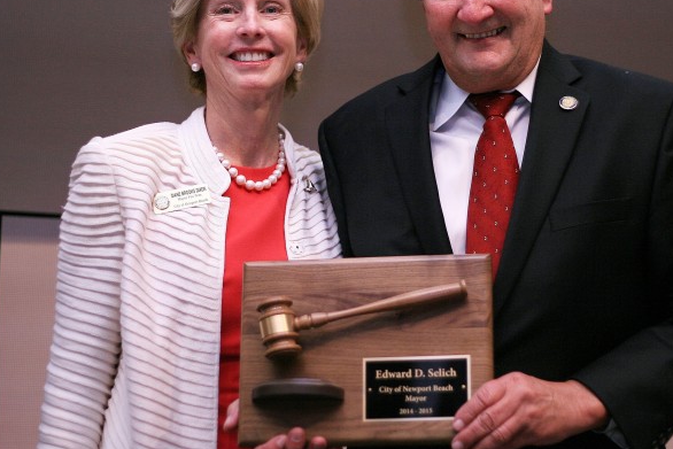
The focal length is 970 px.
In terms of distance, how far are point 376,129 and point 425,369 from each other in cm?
54

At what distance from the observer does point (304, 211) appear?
6.17 feet

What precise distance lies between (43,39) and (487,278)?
1898mm

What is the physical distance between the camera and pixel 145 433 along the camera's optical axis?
1.67m

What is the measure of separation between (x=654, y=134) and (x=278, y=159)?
0.74m

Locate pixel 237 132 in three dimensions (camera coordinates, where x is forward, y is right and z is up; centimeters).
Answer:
(191, -19, 18)

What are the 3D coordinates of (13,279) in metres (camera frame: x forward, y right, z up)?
(2.87, -0.95, -0.16)

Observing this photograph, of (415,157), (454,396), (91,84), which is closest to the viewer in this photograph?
(454,396)

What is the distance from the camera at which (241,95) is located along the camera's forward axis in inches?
73.0

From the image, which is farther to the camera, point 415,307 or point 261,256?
point 261,256

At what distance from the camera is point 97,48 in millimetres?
2902

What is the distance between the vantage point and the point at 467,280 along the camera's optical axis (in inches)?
56.9

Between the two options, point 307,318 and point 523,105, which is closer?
point 307,318

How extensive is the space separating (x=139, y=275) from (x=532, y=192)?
69 centimetres

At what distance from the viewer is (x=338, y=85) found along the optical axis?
3102 mm

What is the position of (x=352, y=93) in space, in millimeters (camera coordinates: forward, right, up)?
(3119, 50, 422)

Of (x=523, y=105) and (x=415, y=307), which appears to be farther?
(x=523, y=105)

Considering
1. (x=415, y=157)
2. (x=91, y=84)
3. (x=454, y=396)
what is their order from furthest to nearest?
(x=91, y=84)
(x=415, y=157)
(x=454, y=396)

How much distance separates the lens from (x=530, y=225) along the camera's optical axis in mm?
1550

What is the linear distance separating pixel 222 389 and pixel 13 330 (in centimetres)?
135

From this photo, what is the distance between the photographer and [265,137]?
76.3 inches

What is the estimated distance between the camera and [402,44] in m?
3.14

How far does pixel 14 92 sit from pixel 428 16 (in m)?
1.58
